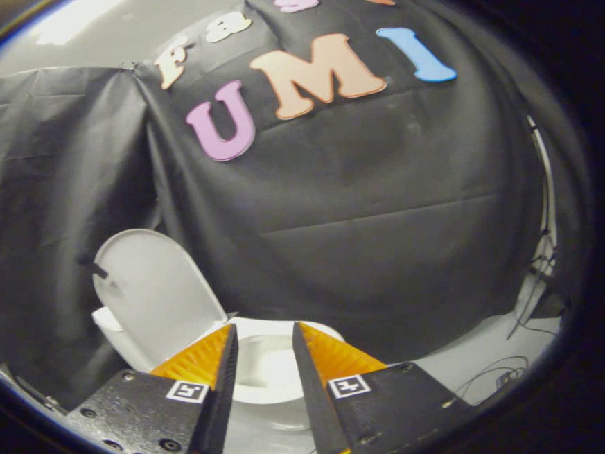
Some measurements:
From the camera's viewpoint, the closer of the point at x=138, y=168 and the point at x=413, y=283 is the point at x=413, y=283.
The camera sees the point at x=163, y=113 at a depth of 748 millimetres.
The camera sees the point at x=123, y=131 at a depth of 652 millimetres.
